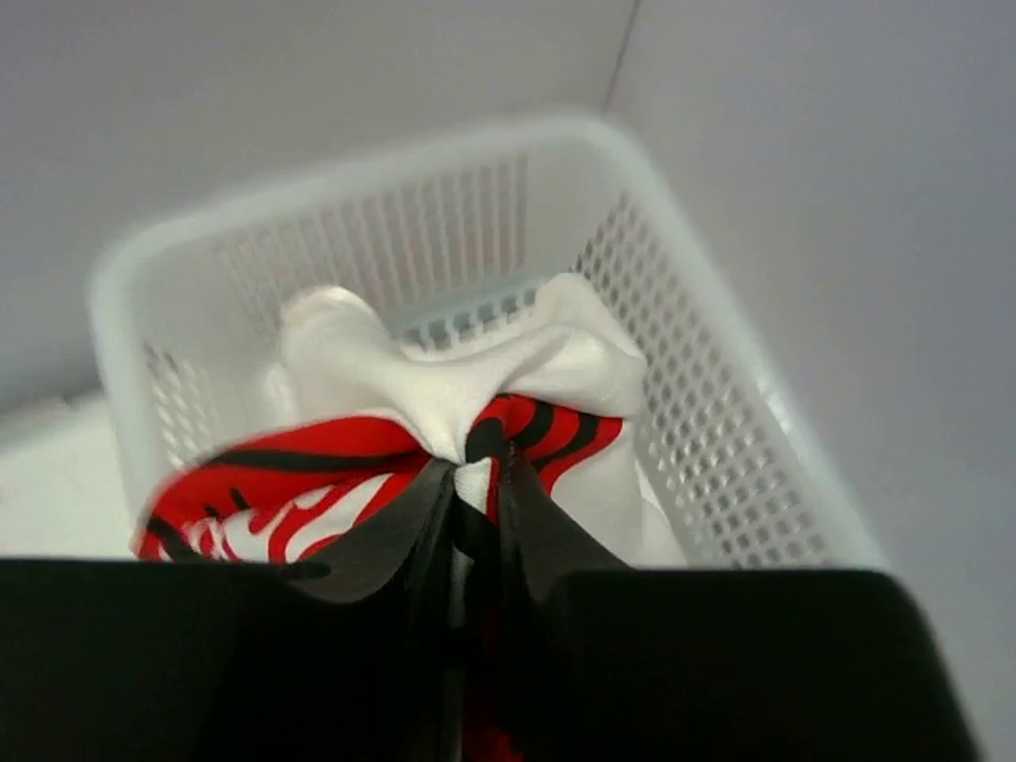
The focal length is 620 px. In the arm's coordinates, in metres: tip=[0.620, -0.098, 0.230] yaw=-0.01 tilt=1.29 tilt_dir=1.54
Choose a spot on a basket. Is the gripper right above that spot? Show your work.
Basket: at (446, 229)
Where the gripper would land: (482, 459)
Error right in the picture ≈ -0.019 m
Error up in the picture ≈ 0.167 m
Picture right, in the arm's axes = (cos(yaw), sin(yaw)) = (cos(-0.01), sin(-0.01)) = (1.000, -0.010)
Picture up, in the arm's axes = (-sin(yaw), cos(yaw)) = (0.010, 1.000)
Move = error right × picture right + error up × picture up = -0.019 × (1.000, -0.010) + 0.167 × (0.010, 1.000) = (-0.017, 0.167) m
Target = tip + move = (0.620, -0.098) + (-0.017, 0.167) = (0.603, 0.069) m
Distance to move = √((-0.017)² + 0.167²) = 0.168 m
Lined up (within 0.02 m)? 0.168 ≥ 0.02, so no
